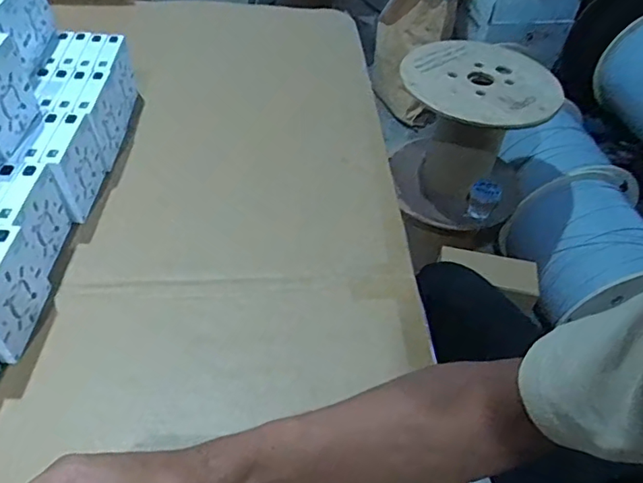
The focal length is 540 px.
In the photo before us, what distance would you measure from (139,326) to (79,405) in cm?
8.5

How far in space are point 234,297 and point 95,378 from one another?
0.14 m

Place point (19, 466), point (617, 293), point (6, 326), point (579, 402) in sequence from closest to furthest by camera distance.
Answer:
point (579, 402) < point (19, 466) < point (6, 326) < point (617, 293)

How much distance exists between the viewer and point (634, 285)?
44.99 inches

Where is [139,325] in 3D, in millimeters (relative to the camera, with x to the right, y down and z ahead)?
(-170, 78, 503)

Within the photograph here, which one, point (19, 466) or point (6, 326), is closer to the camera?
point (19, 466)

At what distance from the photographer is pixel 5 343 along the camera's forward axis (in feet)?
1.49

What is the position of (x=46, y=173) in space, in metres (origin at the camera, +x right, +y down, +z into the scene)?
(-0.266, -0.066, 0.523)

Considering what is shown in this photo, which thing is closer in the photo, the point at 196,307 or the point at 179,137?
the point at 196,307

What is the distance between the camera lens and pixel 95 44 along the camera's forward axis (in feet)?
2.20

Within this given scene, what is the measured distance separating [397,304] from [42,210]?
0.36m

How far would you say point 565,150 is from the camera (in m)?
1.43

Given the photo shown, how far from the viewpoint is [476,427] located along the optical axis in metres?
0.39

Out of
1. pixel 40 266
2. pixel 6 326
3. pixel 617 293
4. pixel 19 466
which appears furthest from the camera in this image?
pixel 617 293

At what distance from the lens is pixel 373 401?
389mm

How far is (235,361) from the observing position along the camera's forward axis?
0.49 meters

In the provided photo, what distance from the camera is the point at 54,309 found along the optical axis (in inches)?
19.96

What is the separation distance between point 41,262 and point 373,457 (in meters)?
0.36

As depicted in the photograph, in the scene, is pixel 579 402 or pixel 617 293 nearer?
pixel 579 402

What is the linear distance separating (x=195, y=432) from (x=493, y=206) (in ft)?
3.14

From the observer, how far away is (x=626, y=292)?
1.16m

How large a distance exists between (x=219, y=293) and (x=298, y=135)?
245 mm

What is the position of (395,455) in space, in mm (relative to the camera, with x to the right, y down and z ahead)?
(51, 148, 374)
